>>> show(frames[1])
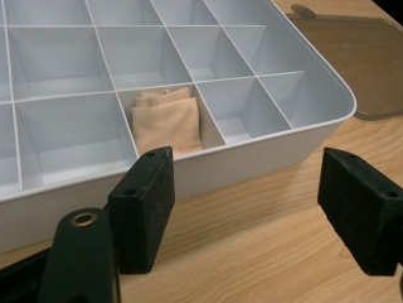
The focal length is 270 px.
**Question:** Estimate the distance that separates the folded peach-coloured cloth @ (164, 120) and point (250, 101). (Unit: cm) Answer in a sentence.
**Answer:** They're about 9.8 cm apart.

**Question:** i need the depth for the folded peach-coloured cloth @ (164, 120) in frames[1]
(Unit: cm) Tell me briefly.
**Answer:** Roughly 20.1 cm from the viewpoint.

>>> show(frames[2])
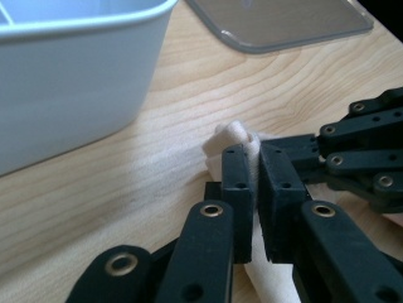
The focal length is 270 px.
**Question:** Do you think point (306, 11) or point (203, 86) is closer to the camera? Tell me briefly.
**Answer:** Closer: point (203, 86)

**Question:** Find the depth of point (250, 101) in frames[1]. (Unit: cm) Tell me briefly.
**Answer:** Approximately 26.1 cm.

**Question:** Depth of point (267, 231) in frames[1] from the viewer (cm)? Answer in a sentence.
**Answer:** The depth is 22.2 cm.

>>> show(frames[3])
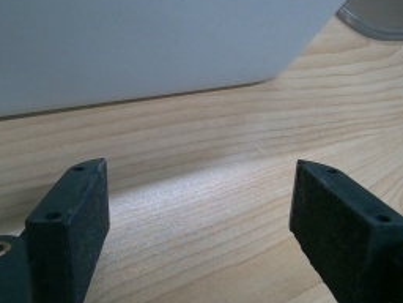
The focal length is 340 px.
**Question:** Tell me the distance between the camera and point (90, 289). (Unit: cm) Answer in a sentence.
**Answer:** I'd estimate 10.2 cm.

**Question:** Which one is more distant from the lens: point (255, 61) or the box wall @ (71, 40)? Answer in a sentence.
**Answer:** It would be point (255, 61).

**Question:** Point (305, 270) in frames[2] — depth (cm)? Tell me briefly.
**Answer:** Maybe 6.2 cm.

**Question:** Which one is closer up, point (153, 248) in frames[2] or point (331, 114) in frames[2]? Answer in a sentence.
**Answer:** The nearer one is point (153, 248) in frames[2].

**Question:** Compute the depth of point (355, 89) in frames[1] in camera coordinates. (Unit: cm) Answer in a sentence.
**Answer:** That's 36.8 cm.

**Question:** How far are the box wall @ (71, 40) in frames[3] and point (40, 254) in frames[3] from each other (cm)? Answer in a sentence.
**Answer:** It comes to 6.6 cm.

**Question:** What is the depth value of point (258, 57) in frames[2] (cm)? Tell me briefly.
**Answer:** Maybe 24.6 cm.

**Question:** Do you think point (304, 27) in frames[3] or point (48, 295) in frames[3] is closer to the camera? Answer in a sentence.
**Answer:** Pretty sure it's point (48, 295) in frames[3].

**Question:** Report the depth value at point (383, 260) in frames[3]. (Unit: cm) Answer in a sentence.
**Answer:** That's 7.1 cm.

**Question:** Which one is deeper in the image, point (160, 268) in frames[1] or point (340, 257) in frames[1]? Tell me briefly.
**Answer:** Point (340, 257) in frames[1].

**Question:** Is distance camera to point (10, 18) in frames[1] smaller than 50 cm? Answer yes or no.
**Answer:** Yes.

